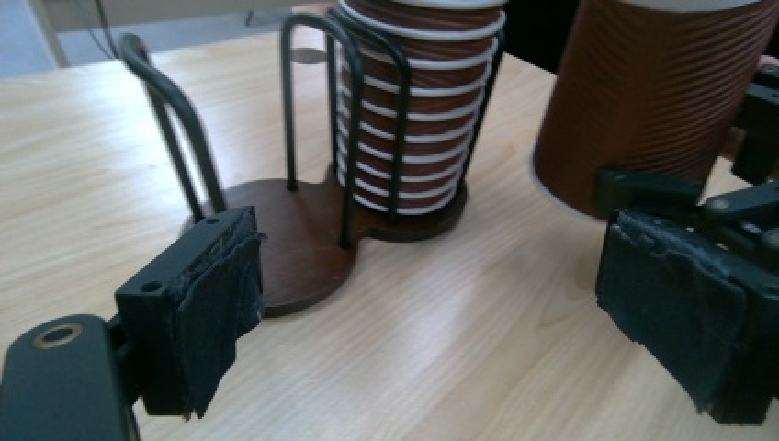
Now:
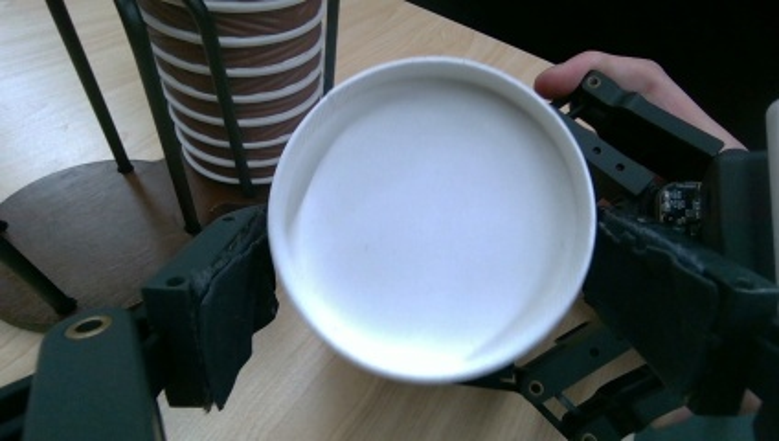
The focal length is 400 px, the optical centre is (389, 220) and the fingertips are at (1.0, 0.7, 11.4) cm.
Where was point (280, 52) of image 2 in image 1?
[450, 103]
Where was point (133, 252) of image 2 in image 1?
[296, 257]
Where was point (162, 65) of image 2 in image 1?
[349, 105]
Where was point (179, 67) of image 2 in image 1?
[364, 107]
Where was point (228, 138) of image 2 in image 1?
[391, 171]
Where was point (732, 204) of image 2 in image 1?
out of view
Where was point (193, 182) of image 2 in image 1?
[352, 205]
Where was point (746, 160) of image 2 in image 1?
out of view
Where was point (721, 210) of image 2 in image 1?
out of view
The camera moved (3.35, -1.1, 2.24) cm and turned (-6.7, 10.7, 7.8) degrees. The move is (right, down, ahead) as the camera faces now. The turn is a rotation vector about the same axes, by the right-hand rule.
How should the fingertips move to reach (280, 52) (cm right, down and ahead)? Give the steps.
In image 1: (450, 103)
Lens distortion: small
With the camera's turn undone = (450, 103) rotated by (6.7, -10.7, -7.8) degrees = (356, 49)
Parallax in x = 356 − 280 = 76 px
Pixels from centre = 356 − 389 = -33 px
Depth = (focal length × move right − pixels from centre × move ahead) ÷ parallax = (400 × 3.35 − (-33) × 2.24) ÷ 76 = (1340 − (-73.92)) ÷ 76 = 1413.92 ÷ 76 = 18.6 cm
Right of the camera = (x − centre x) × depth ÷ focal length = (280 − 389) × 18.6 ÷ 400 = -5.1 cm
Down from the camera = (y − centre y) × depth ÷ focal length = (52 − 220) × 18.6 ÷ 400 = -7.8 cm
Offset = (right, down, depth) − fingertips = (-5.1, -7.8, 18.6) − (1.0, 0.7, 11.4) = (-6.1, -8.5, 7.2) cm
Between the fingers? no
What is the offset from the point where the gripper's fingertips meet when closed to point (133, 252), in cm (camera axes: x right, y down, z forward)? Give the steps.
In image 1: (296, 257)
Lens distortion: small
With the camera's turn undone = (296, 257) rotated by (6.7, -10.7, -7.8) degrees = (217, 229)
Parallax in x = 217 − 133 = 84 px
Pixels from centre = 217 − 389 = -172 px
Depth = (focal length × move right − pixels from centre × move ahead) ÷ parallax = (400 × 3.35 − (-172) × 2.24) ÷ 84 = (1340 − (-385.28)) ÷ 84 = 1725.28 ÷ 84 = 20.5 cm
Right of the camera ≈ -13.3 cm
Down from the camera ≈ 1.6 cm
Offset = (right, down, depth) − fingertips = (-13.3, 1.6, 20.5) − (1.0, 0.7, 11.4) = (-14.3, 0.9, 9.1) cm
Between the fingers? no
